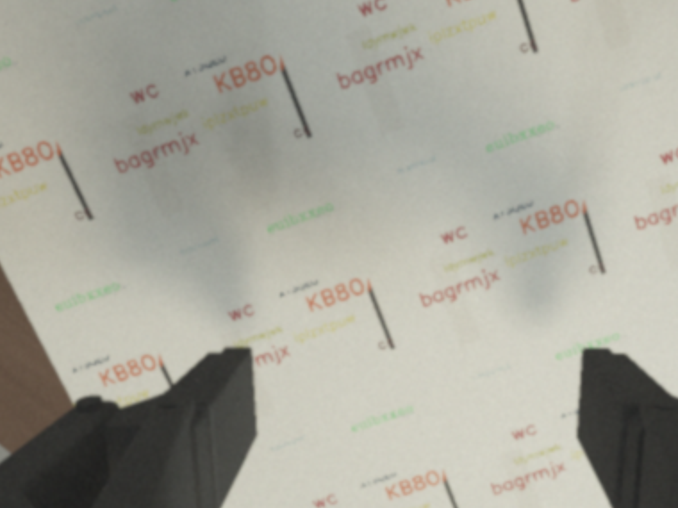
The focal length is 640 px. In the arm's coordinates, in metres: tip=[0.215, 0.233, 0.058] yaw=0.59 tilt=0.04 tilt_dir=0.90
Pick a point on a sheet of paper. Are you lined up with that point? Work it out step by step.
Sheet of paper: at (370, 164)
Spot straight below the gripper: (411, 341)
Error right in the picture ≈ -0.012 m
Error up in the picture ≈ 0.051 m
Picture right, in the arm's axes = (cos(yaw), sin(yaw)) = (cos(0.59), sin(0.59)) = (0.831, 0.556)
Picture up, in the arm's axes = (-sin(yaw), cos(yaw)) = (-0.556, 0.831)
Move = error right × picture right + error up × picture up = -0.012 × (0.831, 0.556) + 0.051 × (-0.556, 0.831) = (-0.038, 0.036) m
Target = tip + move = (0.215, 0.233) + (-0.038, 0.036) = (0.177, 0.269) m
Length of the move = √((-0.038)² + 0.036²) = 0.052 m
Lined up (within 0.02 m)? 0.052 ≥ 0.02, so no
